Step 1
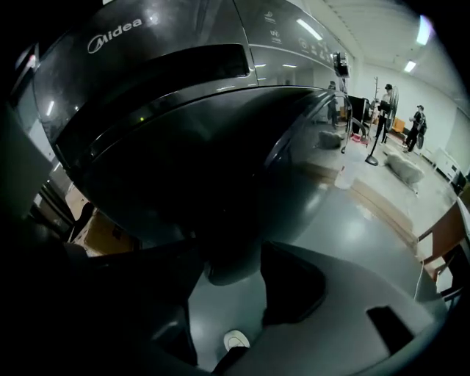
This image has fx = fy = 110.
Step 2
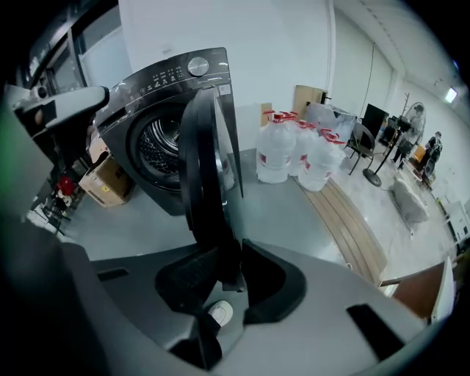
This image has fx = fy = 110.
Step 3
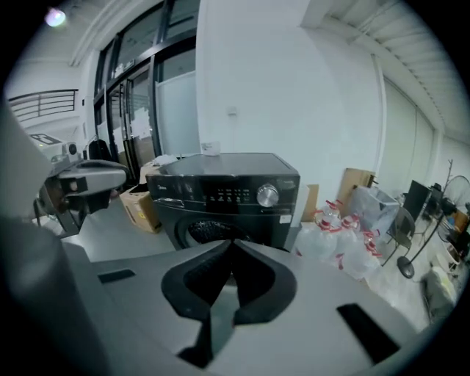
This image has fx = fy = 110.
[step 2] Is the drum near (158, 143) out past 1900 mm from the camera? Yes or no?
No
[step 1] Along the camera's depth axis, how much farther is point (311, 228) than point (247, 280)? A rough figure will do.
101 mm
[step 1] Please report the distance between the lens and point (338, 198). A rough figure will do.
740 mm
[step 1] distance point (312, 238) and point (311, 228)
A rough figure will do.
65 mm
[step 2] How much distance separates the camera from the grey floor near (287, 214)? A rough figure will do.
755 mm
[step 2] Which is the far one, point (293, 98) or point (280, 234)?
Point (293, 98)
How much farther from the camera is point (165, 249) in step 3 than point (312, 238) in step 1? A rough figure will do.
381 mm
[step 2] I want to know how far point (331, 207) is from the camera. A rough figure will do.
780 mm
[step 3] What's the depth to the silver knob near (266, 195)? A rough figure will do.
320 mm
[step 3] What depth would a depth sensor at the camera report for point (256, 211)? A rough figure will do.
361 mm
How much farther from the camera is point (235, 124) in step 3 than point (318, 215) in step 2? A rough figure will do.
332 mm
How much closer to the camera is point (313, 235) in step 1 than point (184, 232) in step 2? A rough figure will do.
160 mm
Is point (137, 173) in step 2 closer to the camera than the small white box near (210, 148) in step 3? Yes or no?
Yes
